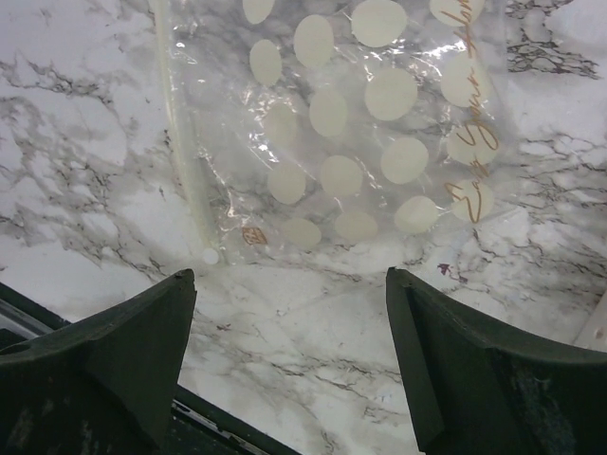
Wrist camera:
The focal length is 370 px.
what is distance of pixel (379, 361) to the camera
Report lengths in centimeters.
31.1 cm

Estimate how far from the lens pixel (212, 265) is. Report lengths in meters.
0.338 m

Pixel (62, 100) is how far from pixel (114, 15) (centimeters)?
9.5 cm

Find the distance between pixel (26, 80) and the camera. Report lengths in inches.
14.3 in

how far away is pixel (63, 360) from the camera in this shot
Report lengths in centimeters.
6.8 cm

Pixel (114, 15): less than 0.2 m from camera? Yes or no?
no

